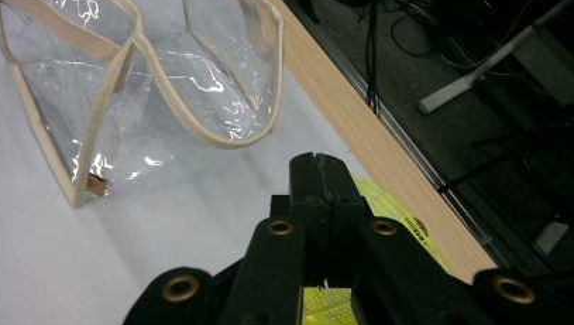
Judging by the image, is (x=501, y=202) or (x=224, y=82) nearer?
(x=224, y=82)

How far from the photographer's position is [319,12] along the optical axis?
1485 millimetres

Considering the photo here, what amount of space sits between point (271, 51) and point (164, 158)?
0.20m

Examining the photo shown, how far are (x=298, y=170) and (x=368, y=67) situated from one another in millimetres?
1429

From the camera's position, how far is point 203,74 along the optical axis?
16.79 inches

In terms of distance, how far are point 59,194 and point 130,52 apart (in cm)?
20.3

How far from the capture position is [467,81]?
4.840 feet

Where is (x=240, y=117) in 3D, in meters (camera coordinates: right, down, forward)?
(-0.063, -0.060, 0.415)

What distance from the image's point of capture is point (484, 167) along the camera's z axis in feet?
3.25

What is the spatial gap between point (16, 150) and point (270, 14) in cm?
31.6

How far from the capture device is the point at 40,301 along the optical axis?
0.29 metres

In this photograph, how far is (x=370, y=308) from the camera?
0.07 m

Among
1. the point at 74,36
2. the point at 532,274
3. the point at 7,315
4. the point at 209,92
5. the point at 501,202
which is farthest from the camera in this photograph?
the point at 501,202

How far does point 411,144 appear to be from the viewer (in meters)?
1.29

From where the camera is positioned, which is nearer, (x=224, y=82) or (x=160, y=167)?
(x=160, y=167)

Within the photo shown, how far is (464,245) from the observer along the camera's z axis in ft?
1.46

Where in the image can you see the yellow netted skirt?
[385,204]

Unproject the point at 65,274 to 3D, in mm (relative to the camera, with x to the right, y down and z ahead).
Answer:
(-218, 110, 299)
